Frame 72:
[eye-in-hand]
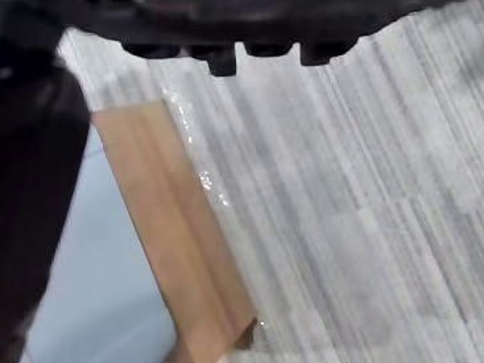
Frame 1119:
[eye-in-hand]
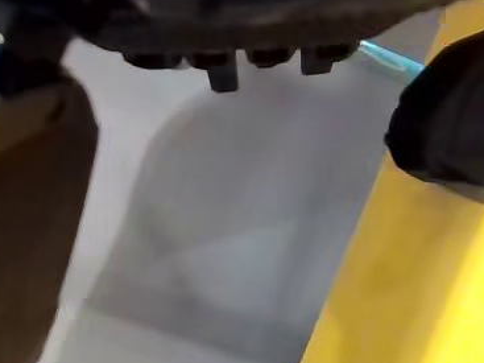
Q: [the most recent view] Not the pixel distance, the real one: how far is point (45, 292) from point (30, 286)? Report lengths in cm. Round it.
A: approximately 1 cm
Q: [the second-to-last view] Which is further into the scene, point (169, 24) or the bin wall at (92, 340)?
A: the bin wall at (92, 340)
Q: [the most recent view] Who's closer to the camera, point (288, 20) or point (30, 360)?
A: point (288, 20)
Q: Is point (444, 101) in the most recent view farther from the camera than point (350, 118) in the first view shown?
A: nope
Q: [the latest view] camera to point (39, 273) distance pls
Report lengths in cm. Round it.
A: approximately 7 cm
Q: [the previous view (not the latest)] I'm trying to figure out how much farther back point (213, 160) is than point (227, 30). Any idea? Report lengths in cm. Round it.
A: approximately 80 cm
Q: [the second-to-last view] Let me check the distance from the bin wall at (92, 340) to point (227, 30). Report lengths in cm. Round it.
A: approximately 67 cm
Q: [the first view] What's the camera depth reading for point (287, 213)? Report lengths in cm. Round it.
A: approximately 82 cm
